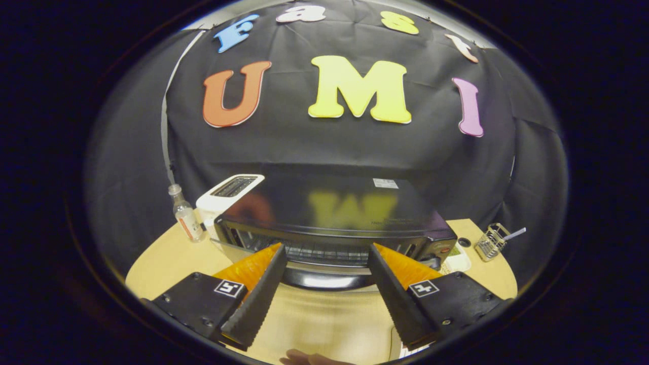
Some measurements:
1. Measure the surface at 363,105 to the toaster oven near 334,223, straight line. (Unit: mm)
around 459mm
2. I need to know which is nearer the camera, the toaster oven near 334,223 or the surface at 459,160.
the toaster oven near 334,223
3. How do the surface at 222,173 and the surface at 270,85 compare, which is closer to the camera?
the surface at 270,85
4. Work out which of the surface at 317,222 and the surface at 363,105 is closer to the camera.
the surface at 317,222
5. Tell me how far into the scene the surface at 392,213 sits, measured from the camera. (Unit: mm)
around 216mm
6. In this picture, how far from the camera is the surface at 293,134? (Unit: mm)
around 509mm
